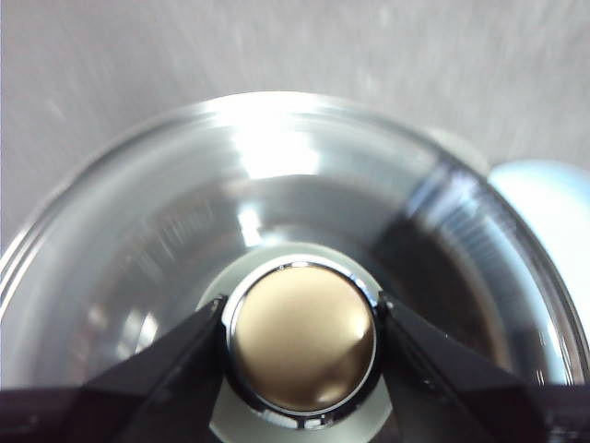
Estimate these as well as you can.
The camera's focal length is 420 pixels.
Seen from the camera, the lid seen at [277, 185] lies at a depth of 204 mm.
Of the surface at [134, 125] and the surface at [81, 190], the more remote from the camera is the surface at [134, 125].
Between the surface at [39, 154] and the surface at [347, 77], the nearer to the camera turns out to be the surface at [39, 154].
